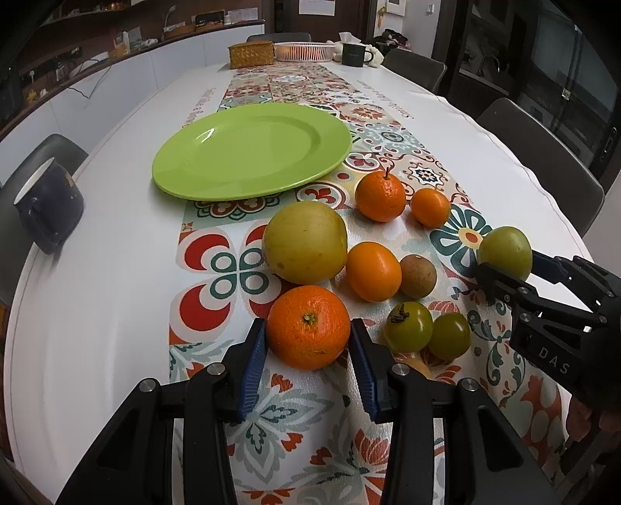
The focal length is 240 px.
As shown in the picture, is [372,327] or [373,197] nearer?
[372,327]

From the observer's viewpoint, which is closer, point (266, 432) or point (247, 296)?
point (266, 432)

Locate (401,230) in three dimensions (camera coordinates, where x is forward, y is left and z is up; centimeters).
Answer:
(18.2, -7.6, 2.7)

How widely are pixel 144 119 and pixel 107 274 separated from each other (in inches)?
17.00

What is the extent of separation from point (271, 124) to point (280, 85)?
26.8cm

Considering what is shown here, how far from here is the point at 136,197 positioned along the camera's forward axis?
0.204m

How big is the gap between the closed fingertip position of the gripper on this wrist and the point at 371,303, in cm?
4.5

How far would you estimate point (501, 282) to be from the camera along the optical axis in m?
0.119

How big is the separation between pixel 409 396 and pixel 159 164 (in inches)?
10.89

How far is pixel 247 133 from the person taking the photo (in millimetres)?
258

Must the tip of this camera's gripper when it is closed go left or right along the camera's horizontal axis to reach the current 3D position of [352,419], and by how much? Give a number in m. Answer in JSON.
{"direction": "right", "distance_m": 0.025}

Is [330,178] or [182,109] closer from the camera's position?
[330,178]

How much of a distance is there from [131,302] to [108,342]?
37mm

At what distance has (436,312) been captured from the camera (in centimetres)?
14.3

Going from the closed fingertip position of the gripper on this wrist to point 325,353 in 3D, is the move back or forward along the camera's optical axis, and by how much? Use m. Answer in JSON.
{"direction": "back", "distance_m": 0.031}

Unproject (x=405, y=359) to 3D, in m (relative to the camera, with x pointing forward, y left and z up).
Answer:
(0.119, -0.055, -0.054)

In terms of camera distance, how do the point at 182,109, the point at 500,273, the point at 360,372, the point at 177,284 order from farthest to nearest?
the point at 182,109 > the point at 177,284 > the point at 500,273 > the point at 360,372

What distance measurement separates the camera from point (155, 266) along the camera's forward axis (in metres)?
0.157

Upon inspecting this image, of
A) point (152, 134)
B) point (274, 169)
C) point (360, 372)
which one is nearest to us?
point (360, 372)

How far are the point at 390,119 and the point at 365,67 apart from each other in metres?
0.615

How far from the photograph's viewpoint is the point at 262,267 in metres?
0.159

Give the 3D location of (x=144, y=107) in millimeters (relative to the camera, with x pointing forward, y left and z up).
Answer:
(430, 446, 429)

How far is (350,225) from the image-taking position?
18.3 cm

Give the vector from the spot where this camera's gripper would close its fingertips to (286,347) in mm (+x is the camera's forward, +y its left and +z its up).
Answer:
(-30, 9, -2)

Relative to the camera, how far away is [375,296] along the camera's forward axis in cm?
13.1

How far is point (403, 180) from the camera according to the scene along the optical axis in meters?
0.221

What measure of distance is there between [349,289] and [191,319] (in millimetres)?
103
